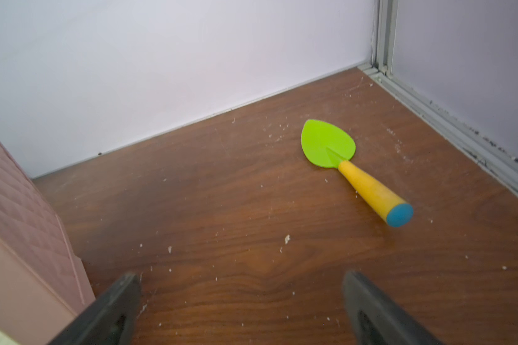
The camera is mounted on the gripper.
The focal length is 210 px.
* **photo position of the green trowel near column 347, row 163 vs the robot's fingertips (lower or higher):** higher
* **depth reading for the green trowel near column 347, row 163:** 289 mm
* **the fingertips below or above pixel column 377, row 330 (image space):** above
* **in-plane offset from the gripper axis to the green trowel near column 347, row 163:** right by 158 mm and down by 45 mm
